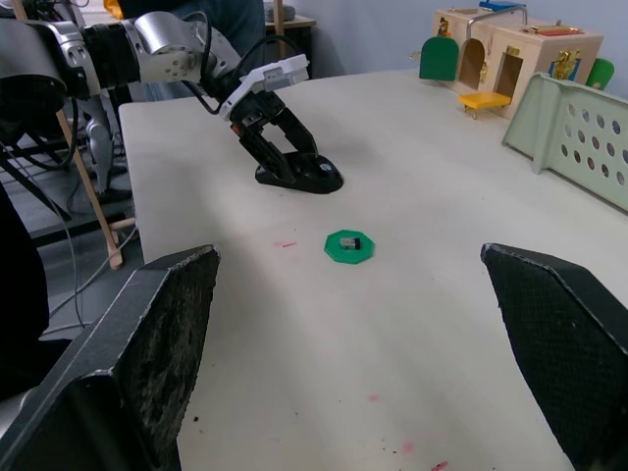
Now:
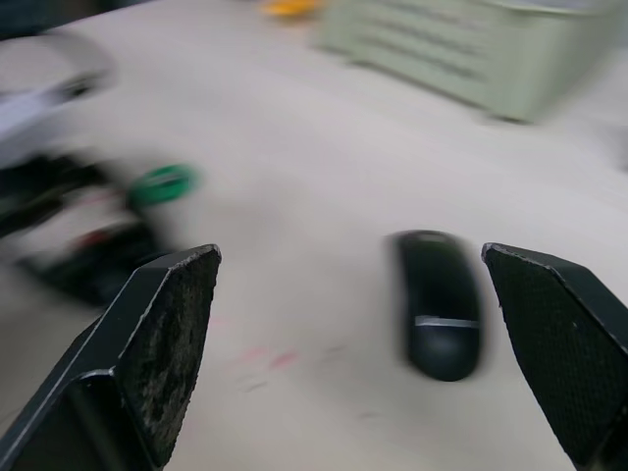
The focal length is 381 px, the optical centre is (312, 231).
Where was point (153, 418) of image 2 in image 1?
on the gripper
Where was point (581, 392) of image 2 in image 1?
on the gripper
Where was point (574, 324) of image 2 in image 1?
on the gripper
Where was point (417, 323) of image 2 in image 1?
out of view
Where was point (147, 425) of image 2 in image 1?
on the gripper
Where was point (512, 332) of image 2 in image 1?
on the gripper
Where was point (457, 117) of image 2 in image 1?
out of view
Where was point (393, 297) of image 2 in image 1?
hidden
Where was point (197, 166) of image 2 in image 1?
[371, 231]
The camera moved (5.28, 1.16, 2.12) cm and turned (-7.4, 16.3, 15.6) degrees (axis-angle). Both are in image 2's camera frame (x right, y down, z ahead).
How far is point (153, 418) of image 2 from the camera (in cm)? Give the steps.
Match in image 1: it moves with the camera, so can't triangulate
Depth ≈ 6.2 cm
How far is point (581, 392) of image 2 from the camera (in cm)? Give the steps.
Match in image 1: it moves with the camera, so can't triangulate
Depth ≈ 6.5 cm
